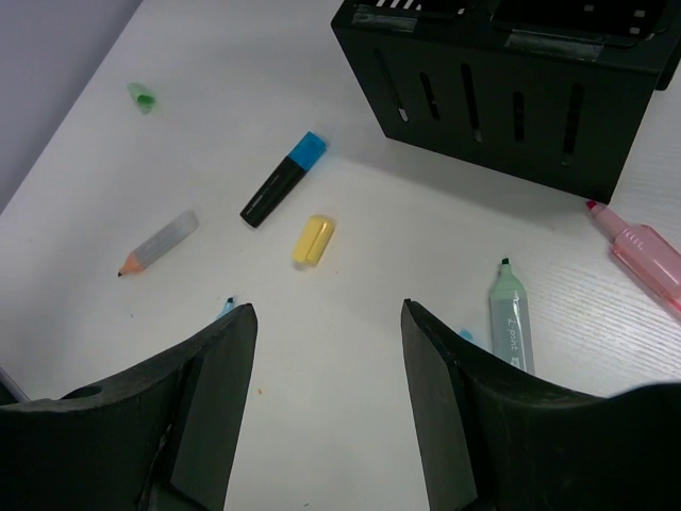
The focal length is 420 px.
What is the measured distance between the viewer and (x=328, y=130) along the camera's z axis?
411 millimetres

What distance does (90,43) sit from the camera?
2.064 feet

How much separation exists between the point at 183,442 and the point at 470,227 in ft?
0.922

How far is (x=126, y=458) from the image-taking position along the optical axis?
61 millimetres

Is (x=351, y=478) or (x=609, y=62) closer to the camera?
(x=609, y=62)

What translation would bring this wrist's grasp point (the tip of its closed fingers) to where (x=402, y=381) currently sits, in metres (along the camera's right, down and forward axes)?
(0.048, 0.069, 0.153)

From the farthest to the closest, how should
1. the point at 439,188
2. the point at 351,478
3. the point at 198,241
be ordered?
1. the point at 198,241
2. the point at 439,188
3. the point at 351,478

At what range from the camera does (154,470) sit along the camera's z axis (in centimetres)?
7.0

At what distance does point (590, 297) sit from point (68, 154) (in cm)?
64.0

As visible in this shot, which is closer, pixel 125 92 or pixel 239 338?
pixel 239 338

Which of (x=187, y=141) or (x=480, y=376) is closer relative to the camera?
(x=480, y=376)

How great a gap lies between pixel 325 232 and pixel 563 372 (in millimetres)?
205

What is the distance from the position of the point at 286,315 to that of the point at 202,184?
0.189 metres

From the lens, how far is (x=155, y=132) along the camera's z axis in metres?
0.515

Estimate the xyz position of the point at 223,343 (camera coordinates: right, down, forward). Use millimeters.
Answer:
(-31, 22, 110)

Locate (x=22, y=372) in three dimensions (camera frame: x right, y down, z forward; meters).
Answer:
(-0.351, 0.125, 0.456)

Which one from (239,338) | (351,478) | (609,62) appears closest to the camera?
(239,338)

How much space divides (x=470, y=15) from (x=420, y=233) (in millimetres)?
157

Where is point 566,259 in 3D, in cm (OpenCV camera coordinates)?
(15.5, 0.0, 29.0)

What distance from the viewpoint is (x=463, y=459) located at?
75mm

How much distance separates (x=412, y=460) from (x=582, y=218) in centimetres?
20.5

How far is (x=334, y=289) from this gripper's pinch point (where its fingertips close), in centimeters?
20.0

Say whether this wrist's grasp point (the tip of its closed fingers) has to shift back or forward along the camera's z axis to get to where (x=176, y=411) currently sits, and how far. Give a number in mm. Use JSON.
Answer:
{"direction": "back", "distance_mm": 70}

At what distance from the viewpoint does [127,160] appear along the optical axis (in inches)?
20.38

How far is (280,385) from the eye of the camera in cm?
33.7

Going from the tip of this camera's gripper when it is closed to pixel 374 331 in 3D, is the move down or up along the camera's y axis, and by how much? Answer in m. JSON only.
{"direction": "down", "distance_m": 0.037}

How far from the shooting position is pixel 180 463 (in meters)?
0.080
